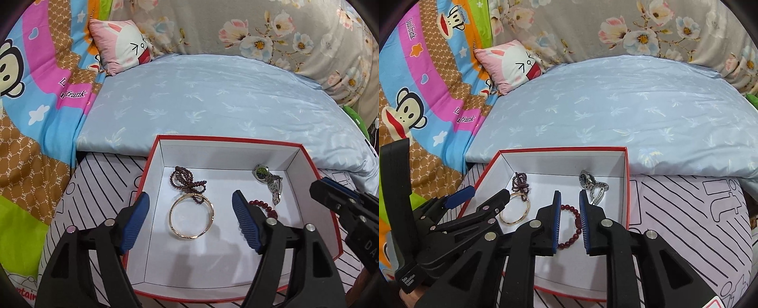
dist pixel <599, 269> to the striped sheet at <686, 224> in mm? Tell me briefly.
roughly 133 millimeters
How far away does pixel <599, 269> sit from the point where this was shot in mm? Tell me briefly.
Its depth is about 138 millimeters.
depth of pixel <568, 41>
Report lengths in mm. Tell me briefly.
I'd say 675 millimeters.
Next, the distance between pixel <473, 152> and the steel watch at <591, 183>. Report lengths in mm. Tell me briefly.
About 323 millimeters, straight-line.
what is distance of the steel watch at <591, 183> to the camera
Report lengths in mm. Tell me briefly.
It's roughly 222 millimeters from the lens.
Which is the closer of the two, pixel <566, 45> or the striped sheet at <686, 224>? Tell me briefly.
the striped sheet at <686, 224>
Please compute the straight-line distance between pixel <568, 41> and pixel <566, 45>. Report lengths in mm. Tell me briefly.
Somewhere around 32 millimeters.
